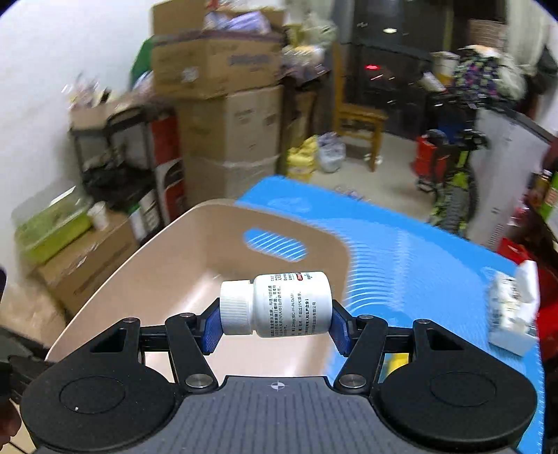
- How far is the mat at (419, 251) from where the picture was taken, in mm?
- 448 millimeters
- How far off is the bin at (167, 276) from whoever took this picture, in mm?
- 287 millimeters
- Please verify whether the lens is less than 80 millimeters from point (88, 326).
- No
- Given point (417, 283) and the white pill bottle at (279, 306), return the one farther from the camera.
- Point (417, 283)
